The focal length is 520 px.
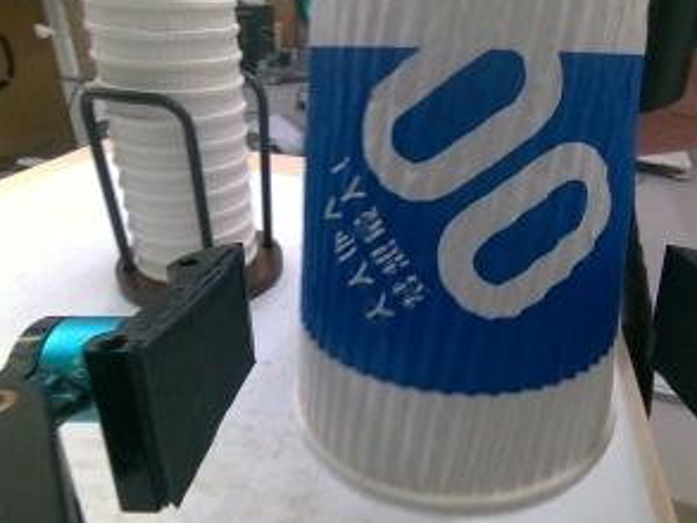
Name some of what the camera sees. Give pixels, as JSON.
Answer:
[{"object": "black wire holder", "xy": [198, 177]}]

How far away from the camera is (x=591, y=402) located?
8.7cm

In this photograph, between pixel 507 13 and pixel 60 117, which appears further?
pixel 60 117

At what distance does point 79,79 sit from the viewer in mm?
2045

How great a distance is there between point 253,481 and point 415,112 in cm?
19.3

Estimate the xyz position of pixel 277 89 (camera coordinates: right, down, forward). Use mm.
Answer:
(-505, -1256, 3853)

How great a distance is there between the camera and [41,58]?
232.1 centimetres

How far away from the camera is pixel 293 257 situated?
0.391 metres

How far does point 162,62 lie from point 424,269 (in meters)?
0.242

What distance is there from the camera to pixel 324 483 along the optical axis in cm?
22.0

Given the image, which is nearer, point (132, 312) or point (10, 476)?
point (10, 476)

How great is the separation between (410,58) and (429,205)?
0.068 feet

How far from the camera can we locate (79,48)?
2.042m

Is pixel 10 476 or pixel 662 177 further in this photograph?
pixel 662 177

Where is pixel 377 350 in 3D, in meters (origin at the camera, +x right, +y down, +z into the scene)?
(0.005, 0.015, 0.084)

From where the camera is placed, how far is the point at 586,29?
0.227ft

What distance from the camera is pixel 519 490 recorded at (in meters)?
0.085

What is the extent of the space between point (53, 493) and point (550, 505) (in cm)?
21.1
